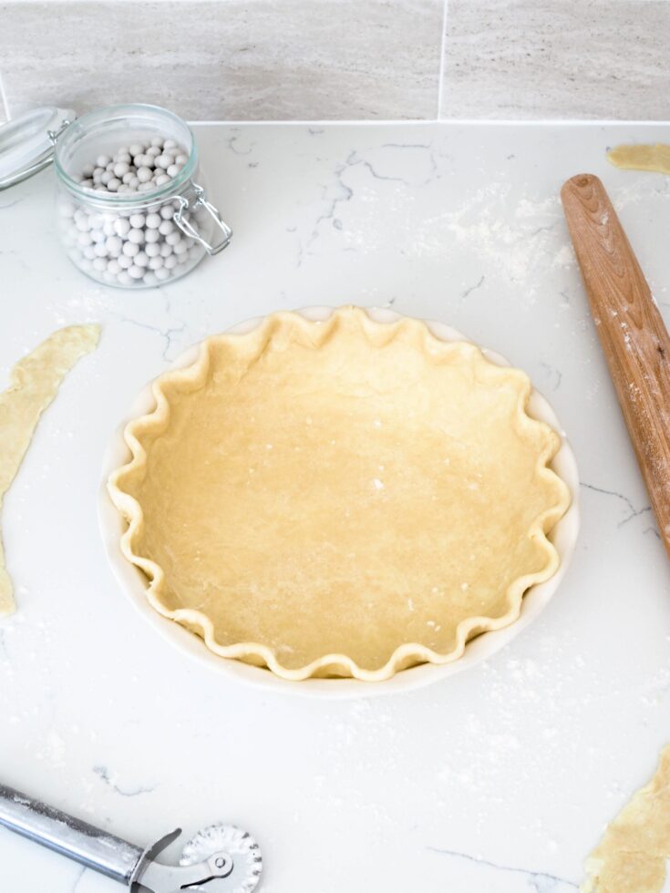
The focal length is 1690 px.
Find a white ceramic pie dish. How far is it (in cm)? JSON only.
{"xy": [335, 686], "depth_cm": 88.0}
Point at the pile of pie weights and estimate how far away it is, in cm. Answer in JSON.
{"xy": [129, 230], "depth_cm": 104.5}
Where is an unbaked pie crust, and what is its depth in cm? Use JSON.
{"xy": [339, 497], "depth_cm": 99.6}
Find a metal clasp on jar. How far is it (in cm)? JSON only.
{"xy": [189, 228], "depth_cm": 105.4}
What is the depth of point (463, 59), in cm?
113.2
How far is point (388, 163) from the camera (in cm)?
115.1
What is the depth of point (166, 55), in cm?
112.1
